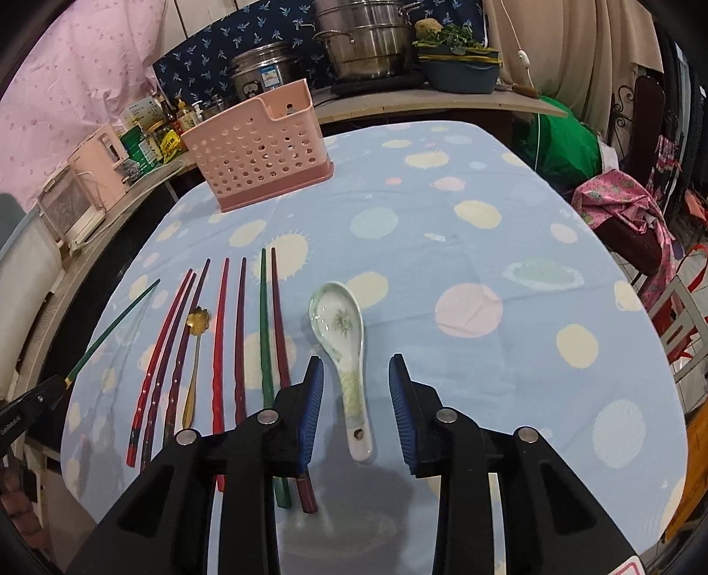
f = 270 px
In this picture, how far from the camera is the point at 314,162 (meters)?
0.338
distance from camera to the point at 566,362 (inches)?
5.4
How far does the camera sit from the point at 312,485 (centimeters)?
13.0
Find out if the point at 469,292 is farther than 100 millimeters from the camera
yes
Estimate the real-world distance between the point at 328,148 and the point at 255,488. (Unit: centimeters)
50.5
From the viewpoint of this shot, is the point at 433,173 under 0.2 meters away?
no
